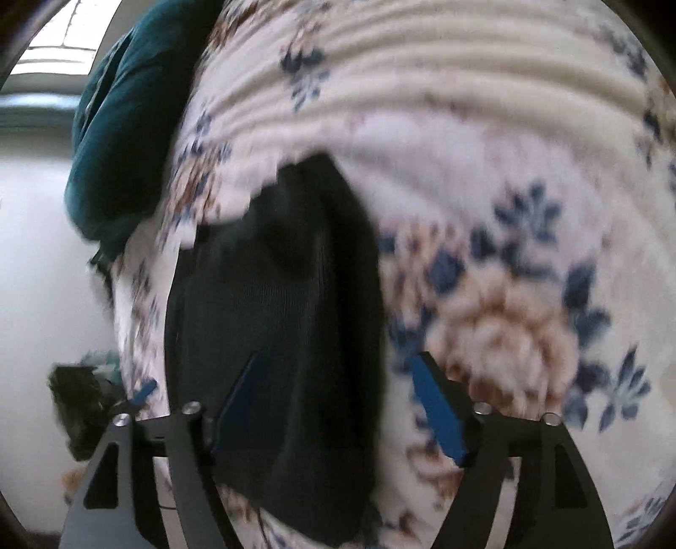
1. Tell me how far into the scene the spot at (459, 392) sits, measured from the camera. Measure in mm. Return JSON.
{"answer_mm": 78}
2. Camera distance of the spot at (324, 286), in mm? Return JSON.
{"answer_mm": 137}
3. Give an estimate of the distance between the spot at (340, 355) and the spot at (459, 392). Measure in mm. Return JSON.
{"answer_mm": 75}
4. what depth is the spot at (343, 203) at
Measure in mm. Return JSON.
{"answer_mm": 142}
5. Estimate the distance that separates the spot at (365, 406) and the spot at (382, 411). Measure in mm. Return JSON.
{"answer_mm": 11}
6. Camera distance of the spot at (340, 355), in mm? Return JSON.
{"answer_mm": 141}
